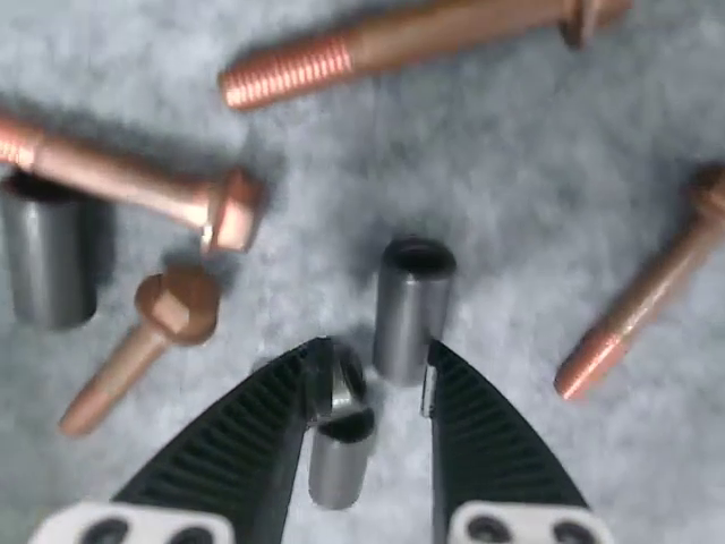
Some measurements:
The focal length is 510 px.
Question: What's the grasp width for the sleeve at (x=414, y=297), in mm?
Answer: ~18 mm.

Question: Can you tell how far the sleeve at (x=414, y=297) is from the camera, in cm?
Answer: ~12.4 cm.

